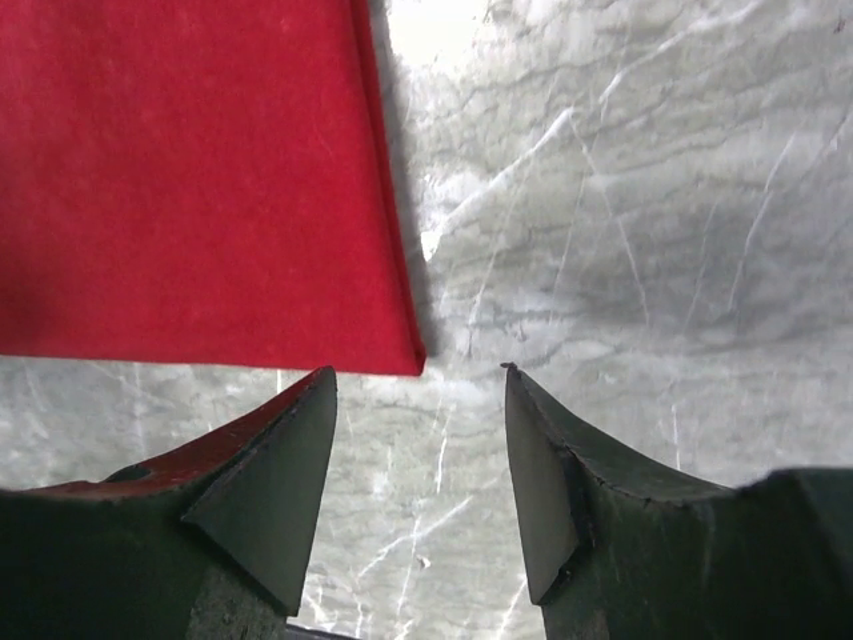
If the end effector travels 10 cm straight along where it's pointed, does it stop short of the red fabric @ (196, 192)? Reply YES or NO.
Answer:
NO
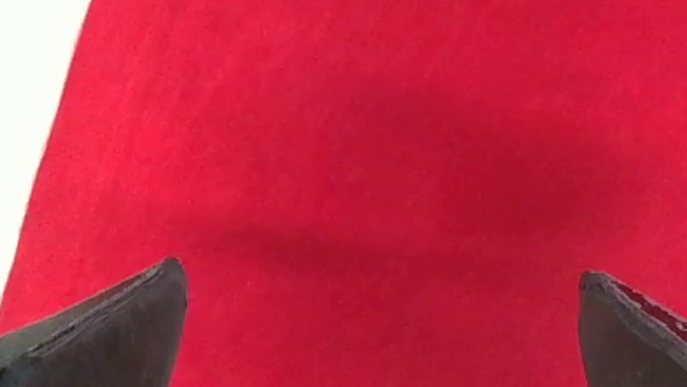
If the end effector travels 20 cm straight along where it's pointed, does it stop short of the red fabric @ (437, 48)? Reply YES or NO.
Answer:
NO
